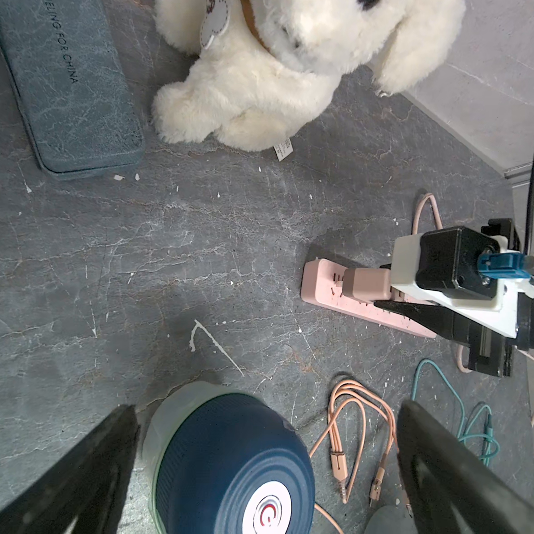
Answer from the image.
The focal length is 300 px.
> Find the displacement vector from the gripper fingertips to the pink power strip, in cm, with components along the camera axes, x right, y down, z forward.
(5.9, -3.1, 21.8)
